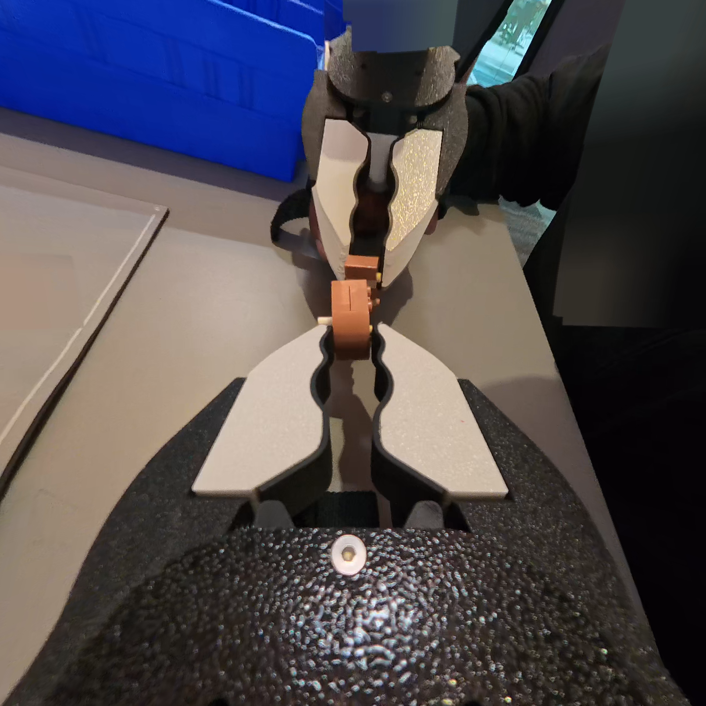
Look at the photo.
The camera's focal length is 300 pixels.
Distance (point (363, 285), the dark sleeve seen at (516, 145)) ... 0.318 m
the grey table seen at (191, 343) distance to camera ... 0.170 m
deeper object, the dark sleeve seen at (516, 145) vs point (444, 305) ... The dark sleeve seen at (516, 145)
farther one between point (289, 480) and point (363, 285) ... Point (363, 285)
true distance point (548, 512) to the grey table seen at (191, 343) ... 0.176 m
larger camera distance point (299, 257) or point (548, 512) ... Point (299, 257)
